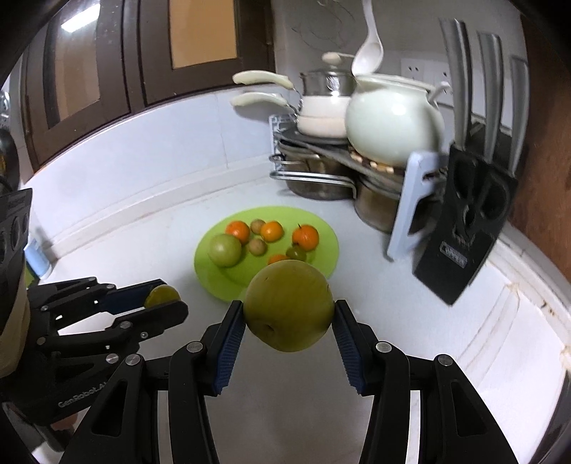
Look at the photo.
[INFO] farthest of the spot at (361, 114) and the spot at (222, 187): spot at (222, 187)
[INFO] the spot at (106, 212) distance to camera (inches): 16.3
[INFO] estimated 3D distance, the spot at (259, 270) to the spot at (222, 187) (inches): 12.5
